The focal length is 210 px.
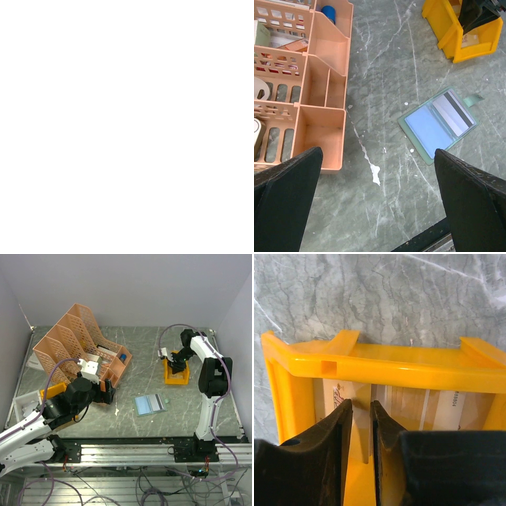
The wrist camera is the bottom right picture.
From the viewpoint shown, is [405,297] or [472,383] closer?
[472,383]

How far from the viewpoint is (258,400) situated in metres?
0.185

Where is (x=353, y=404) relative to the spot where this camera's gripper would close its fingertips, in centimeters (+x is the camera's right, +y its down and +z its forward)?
(-0.9, 0.4, 1.5)

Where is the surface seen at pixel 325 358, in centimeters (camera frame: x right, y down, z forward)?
(-2.4, -0.9, 8.8)

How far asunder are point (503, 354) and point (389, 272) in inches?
3.62

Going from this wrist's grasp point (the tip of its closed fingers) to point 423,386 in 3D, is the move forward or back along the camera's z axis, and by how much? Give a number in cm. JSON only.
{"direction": "back", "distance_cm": 5.7}

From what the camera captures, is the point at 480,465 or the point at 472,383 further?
the point at 472,383

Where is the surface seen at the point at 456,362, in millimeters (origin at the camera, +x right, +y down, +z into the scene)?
(48, -11, 134)

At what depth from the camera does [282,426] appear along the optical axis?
148mm

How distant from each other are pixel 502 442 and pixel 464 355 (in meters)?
0.124

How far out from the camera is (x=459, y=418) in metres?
0.177

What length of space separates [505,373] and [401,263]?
10.0cm

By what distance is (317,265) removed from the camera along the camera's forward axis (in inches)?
5.54

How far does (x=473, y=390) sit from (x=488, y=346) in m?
0.067

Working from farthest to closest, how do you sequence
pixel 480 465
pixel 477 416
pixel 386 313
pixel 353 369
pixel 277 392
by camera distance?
pixel 477 416, pixel 386 313, pixel 277 392, pixel 353 369, pixel 480 465

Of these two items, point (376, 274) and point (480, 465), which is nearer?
point (480, 465)

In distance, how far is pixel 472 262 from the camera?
0.464 feet

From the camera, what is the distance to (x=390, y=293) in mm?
149

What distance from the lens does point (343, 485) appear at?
0.352 ft

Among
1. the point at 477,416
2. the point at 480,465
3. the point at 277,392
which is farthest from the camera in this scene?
the point at 477,416

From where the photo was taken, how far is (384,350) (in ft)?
0.483

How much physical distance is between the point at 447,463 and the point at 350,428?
0.445ft

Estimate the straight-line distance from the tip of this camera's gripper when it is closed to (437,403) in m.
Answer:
0.062

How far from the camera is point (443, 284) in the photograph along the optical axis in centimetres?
14.7

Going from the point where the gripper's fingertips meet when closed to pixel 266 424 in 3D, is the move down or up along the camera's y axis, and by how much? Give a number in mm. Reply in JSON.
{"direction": "down", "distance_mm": 28}

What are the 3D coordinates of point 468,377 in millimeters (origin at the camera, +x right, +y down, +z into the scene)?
(38, -1, 90)

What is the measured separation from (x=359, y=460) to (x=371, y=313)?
12.8 centimetres
